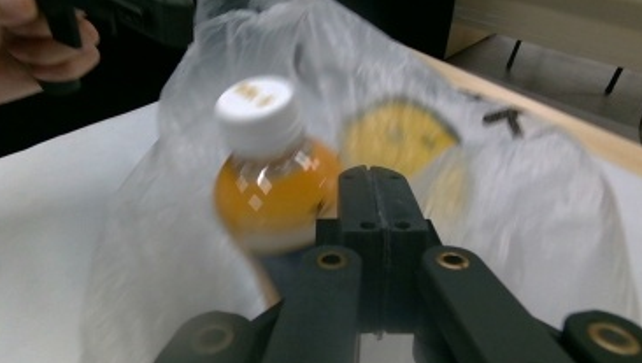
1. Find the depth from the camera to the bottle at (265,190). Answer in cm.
14.5 centimetres from the camera.
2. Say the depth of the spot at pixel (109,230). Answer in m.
Approximately 0.339 metres.
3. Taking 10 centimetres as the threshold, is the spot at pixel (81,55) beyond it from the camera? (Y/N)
Y
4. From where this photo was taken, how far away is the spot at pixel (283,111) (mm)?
That's 135 millimetres.
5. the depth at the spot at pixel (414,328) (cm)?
Around 7.7 centimetres.
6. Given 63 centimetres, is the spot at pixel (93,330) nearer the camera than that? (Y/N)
Y
